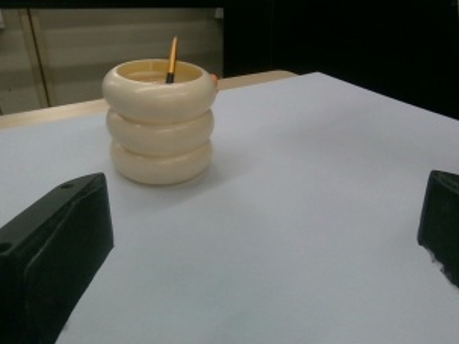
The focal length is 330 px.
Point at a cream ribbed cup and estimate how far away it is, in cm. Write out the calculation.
Pixel: (160, 121)
Edges: (106, 121), (213, 121)
Size in pixels = 213 − 106 = 107 px
Physical size ≈ 9.7 cm
Depth = focal length × physical size / size in pixels = 330 × 9.7 / 107 = 29.9 cm
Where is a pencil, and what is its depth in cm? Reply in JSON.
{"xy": [169, 76], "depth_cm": 32.2}
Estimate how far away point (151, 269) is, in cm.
23.0
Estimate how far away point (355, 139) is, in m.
0.439
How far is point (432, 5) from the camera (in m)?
0.887
